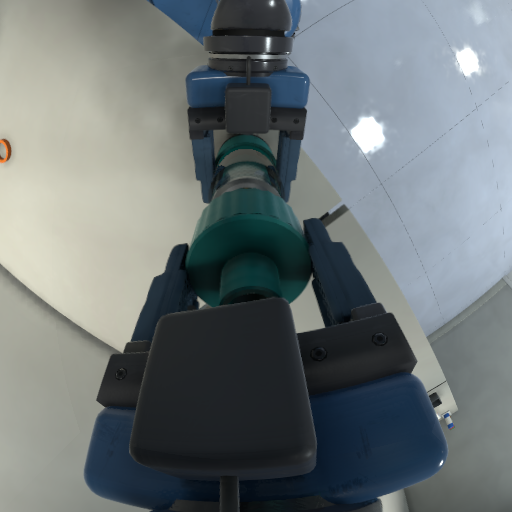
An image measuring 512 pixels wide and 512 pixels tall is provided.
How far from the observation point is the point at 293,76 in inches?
6.30

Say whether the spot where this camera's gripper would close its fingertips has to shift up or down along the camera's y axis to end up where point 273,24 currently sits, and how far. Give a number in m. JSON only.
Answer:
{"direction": "up", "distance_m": 0.151}

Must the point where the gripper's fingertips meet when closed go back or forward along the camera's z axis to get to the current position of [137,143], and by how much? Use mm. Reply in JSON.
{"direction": "forward", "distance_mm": 155}

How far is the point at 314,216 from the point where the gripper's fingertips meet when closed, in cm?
26.0

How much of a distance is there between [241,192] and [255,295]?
5.8cm

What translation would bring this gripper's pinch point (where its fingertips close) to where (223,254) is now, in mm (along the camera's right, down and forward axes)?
(-12, 3, -29)

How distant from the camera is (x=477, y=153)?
3.484 feet

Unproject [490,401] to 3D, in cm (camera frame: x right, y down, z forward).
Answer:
(183.8, 114.0, 121.1)

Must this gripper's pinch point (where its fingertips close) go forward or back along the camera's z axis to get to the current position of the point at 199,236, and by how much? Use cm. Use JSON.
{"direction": "back", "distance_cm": 3.4}

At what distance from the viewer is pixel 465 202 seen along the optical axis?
49.11 inches

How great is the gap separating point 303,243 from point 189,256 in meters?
0.058

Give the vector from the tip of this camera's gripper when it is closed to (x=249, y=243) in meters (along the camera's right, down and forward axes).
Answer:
(0.001, -0.003, -0.031)

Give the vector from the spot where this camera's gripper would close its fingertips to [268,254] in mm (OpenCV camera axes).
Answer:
(11, 3, -27)

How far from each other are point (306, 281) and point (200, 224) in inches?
2.61

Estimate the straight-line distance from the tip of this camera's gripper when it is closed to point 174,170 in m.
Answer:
0.243

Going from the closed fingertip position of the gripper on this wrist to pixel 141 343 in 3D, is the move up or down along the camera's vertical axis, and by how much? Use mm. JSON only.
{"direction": "down", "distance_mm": 37}

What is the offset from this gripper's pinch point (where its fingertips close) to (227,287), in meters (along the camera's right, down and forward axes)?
(-0.008, 0.017, -0.045)

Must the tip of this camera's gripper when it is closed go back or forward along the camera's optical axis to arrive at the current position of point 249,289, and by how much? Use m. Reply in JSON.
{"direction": "back", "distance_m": 0.050}

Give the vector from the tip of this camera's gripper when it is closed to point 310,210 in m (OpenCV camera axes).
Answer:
(0.088, -0.066, 0.229)

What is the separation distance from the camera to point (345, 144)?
3.523 ft
